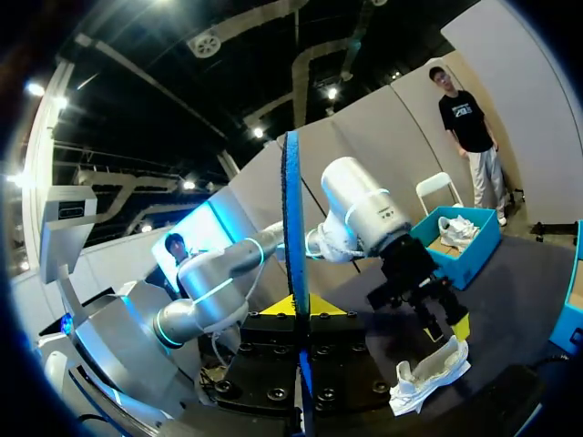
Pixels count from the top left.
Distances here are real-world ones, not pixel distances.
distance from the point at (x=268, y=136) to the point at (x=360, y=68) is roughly 3.43m
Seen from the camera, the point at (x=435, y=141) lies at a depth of 1.58m.
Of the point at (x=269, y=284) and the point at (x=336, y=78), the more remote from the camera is the point at (x=336, y=78).
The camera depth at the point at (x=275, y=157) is 1.71m.
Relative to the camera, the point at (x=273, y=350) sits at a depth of 0.07m.
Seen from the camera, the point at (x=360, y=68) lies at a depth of 3.92m.
